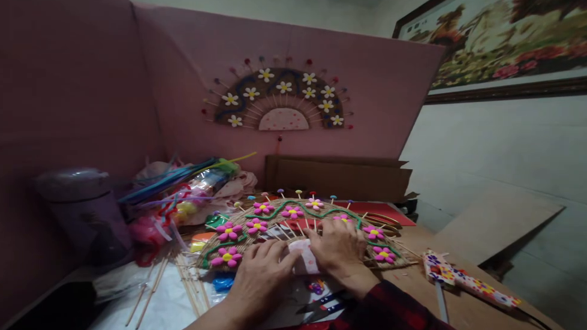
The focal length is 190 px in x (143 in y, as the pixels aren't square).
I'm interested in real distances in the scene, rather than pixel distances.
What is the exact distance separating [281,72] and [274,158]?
0.30 metres

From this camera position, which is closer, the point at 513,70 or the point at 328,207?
the point at 328,207

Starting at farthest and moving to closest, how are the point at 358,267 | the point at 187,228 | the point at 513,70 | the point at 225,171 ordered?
the point at 513,70 → the point at 225,171 → the point at 187,228 → the point at 358,267

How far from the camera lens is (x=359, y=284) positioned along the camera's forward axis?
23.4 centimetres

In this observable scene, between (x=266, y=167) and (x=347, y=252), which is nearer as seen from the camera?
(x=347, y=252)

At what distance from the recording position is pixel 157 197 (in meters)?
0.37

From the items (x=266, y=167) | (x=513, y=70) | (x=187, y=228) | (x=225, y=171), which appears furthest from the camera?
(x=513, y=70)

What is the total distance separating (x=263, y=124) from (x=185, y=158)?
0.27 m

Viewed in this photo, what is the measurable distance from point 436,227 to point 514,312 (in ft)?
4.70

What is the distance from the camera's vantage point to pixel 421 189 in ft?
5.31

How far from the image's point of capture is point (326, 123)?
595 mm

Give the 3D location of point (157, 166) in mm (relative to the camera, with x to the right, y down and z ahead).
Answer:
(-335, 5, 448)

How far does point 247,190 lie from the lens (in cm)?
57.7

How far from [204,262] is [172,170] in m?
0.30

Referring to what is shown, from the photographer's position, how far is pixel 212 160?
1.755 feet

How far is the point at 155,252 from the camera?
0.32m

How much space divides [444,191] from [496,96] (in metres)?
0.85

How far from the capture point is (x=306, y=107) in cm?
56.1

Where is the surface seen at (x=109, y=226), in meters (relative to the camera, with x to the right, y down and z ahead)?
(-0.283, 0.126, 0.263)

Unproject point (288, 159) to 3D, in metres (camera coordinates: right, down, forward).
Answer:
(-0.018, -0.024, 0.627)

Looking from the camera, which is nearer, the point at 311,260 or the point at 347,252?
the point at 347,252

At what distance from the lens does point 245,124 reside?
55.1 centimetres

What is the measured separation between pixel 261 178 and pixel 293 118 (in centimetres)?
27.0
